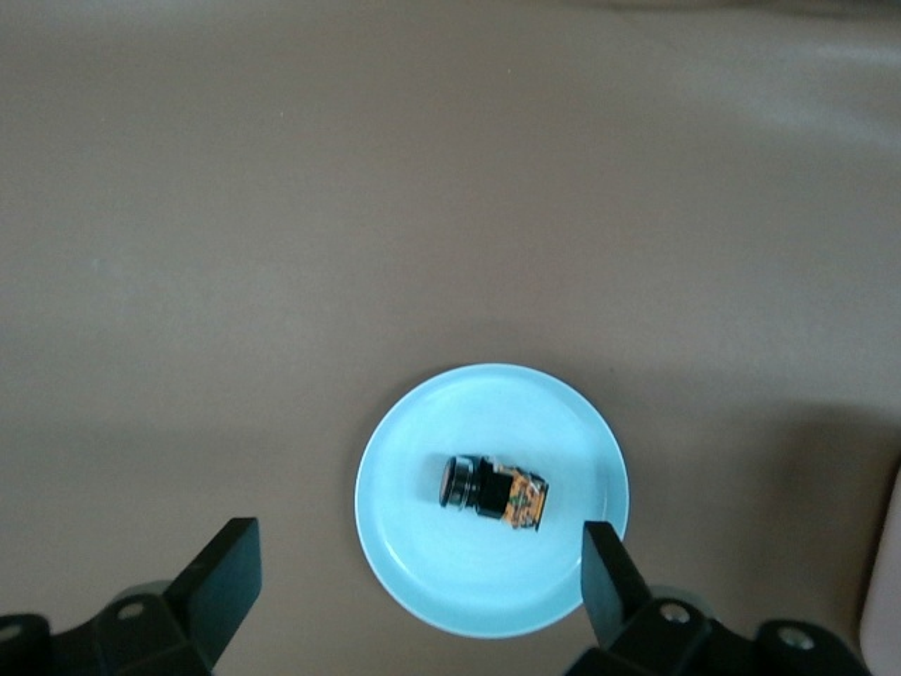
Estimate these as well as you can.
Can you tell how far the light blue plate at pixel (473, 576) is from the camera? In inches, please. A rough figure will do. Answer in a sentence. The light blue plate has a depth from the camera of 15 in.
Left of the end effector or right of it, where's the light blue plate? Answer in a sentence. The light blue plate lies to the gripper's right.
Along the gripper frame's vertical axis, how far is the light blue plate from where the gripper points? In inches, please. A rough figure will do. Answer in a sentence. Relative to where the jaws point in the wrist view, the light blue plate is 5 in down.
